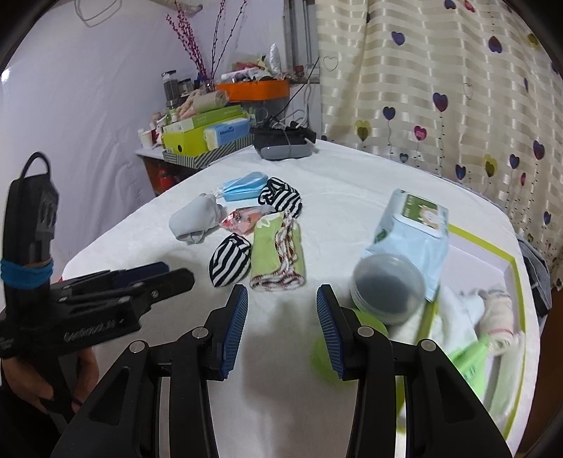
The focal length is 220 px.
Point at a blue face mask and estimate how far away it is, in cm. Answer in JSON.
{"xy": [243, 185], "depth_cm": 35.6}
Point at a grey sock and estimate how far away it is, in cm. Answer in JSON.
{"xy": [195, 220], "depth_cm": 28.2}
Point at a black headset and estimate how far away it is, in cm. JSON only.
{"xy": [283, 143], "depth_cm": 48.9}
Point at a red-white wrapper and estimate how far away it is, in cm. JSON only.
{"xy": [245, 218], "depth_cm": 29.4}
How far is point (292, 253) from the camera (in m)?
0.234
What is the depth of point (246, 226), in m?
0.296
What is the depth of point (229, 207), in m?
0.365
